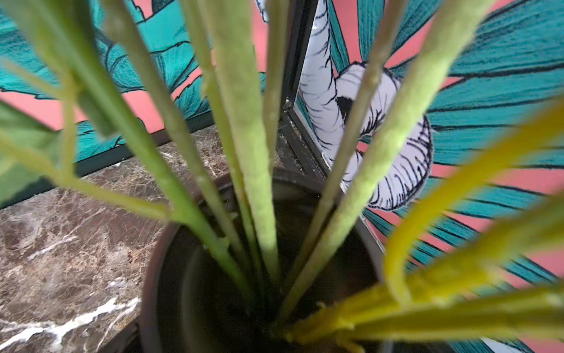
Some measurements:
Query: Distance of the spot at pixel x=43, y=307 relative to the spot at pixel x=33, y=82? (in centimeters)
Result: 20.5 centimeters
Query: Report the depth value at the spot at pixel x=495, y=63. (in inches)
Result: 6.2 inches
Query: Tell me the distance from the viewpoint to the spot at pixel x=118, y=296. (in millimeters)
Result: 242 millimeters
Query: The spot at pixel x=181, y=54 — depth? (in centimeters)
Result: 27.6 centimeters
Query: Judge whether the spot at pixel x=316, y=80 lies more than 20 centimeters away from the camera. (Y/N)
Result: Y
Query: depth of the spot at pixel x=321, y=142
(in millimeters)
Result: 391 millimeters
